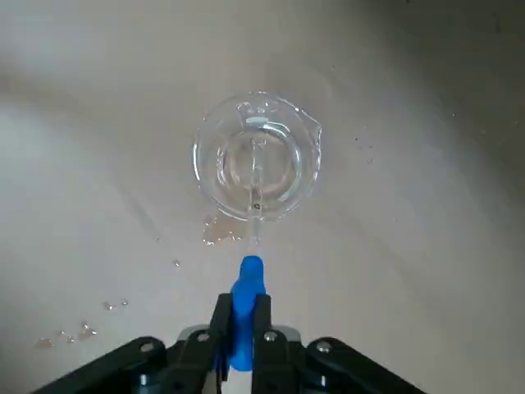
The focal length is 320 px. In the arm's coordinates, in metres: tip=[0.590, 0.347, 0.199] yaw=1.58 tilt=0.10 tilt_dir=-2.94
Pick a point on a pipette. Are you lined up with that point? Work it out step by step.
Pipette: at (247, 282)
Going straight down, the gripper lands at: (260, 246)
Error right in the picture ≈ 0.001 m
Error up in the picture ≈ 0.014 m (measured in the arm's xy plane; from this camera angle, the point appears below the landing spot)
Picture right, in the arm's axes = (cos(yaw), sin(yaw)) = (cos(1.58), sin(1.58)) = (-0.009, 1.000)
Picture up, in the arm's axes = (-sin(yaw), cos(yaw)) = (-1.000, -0.009)
Move = error right × picture right + error up × picture up = 0.001 × (-0.009, 1.000) + 0.014 × (-1.000, -0.009) = (-0.014, 0.001) m
New position = tip + move = (0.590, 0.347) + (-0.014, 0.001) = (0.576, 0.348) m
Length of the move = √((-0.014)² + 0.001²) = 0.014 m
Lined up (within 0.02 m)? 0.014 < 0.02, so yes
